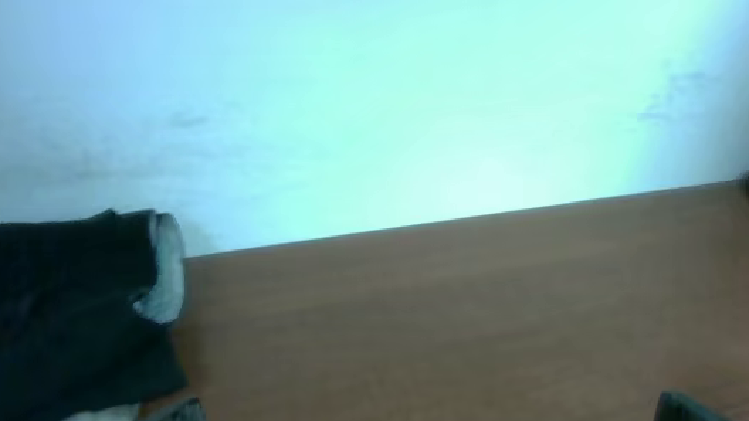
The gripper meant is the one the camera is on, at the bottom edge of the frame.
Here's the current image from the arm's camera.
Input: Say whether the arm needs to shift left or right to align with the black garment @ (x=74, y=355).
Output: Left.
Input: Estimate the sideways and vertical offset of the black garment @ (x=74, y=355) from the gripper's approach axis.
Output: Left: 10.6 inches, down: 5.7 inches.
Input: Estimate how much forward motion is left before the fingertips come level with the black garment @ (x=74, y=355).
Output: 7.9 inches.
